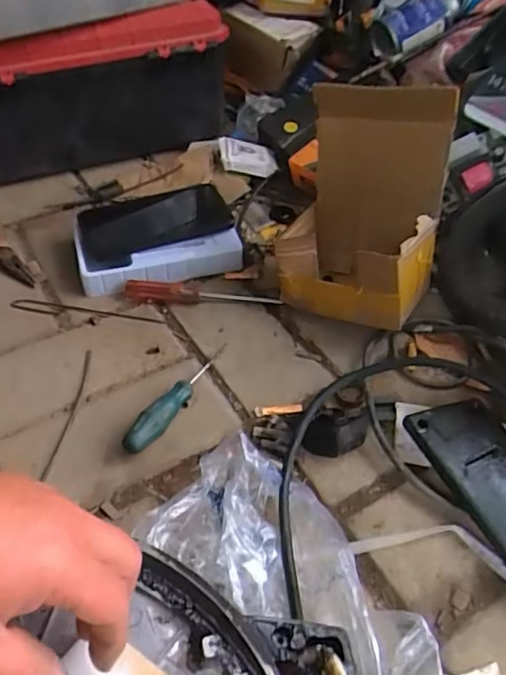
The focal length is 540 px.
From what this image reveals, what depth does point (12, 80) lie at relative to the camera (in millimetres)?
603

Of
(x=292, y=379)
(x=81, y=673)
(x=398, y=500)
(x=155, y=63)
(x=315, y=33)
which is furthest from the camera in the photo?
(x=315, y=33)

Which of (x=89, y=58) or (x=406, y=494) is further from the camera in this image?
(x=89, y=58)

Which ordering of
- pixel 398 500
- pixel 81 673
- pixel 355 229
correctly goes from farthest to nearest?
1. pixel 355 229
2. pixel 398 500
3. pixel 81 673

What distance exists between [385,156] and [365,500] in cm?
32.1

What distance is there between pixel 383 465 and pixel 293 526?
96 millimetres

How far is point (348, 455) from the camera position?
1.486 feet

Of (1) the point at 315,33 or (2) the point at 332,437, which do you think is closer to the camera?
(2) the point at 332,437

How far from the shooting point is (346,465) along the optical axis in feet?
1.474

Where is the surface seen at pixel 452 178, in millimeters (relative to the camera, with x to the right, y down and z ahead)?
(233, -186, 634)

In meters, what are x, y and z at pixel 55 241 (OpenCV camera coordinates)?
(-0.230, -0.112, 0.633)

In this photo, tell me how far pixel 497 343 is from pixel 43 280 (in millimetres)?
474

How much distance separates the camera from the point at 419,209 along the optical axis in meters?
0.529

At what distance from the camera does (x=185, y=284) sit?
1.917 feet

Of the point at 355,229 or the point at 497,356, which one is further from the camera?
the point at 355,229

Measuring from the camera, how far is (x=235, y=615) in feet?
1.053

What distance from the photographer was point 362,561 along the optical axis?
399 millimetres

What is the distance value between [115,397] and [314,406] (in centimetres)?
18.0

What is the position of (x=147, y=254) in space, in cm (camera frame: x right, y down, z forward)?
(-11.4, -9.0, 58.7)

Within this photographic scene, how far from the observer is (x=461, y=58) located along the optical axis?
74.6 cm

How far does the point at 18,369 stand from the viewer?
0.516 metres

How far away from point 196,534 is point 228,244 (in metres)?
0.326

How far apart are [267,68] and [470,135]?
35.5 centimetres
